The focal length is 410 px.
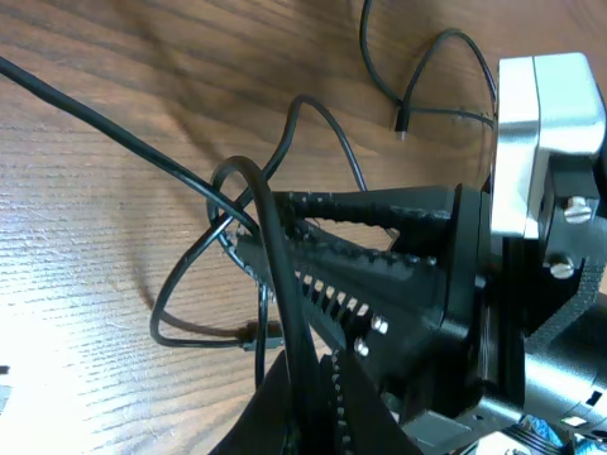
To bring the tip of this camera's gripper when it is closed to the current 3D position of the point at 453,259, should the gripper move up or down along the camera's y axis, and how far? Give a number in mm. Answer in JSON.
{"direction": "up", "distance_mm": 23}

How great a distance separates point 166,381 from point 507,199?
0.226 metres

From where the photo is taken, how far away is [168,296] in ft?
0.795

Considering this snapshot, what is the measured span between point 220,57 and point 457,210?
0.155m

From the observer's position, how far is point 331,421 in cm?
7.4

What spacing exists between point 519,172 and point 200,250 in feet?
0.596

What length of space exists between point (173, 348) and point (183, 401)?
1.61 inches

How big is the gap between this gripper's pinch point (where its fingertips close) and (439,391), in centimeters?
5.8

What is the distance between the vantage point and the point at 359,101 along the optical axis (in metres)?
0.304

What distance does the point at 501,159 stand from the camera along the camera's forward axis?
0.101m

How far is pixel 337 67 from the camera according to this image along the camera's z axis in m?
0.283

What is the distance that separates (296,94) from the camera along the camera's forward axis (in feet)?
0.875

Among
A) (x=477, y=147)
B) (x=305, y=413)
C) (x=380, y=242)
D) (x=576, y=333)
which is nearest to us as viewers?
(x=305, y=413)

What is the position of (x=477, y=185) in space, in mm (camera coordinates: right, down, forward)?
(192, -47, 445)

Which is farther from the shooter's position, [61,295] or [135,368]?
[135,368]

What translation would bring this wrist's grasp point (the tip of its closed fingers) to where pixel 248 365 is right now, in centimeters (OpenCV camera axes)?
(-4.2, 6.5, 19.9)

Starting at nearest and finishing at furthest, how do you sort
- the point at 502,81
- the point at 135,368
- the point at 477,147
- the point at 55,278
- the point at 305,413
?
the point at 305,413
the point at 502,81
the point at 55,278
the point at 135,368
the point at 477,147

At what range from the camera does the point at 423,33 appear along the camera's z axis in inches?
13.09

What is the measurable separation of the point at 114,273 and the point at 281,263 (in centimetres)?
16.3

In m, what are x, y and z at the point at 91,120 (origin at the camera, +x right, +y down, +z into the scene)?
(-0.097, -0.049, 0.190)

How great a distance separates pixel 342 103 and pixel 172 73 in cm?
12.4

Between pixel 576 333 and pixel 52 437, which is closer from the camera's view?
pixel 576 333

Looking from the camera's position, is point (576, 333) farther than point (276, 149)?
No

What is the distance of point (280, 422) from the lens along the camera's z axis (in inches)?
2.44

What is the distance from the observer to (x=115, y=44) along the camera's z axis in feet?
0.639

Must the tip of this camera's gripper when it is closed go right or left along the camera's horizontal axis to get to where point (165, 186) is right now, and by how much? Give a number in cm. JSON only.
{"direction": "left", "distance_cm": 7.8}

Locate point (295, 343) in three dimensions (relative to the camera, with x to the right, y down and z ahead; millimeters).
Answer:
(-2, 22, 78)
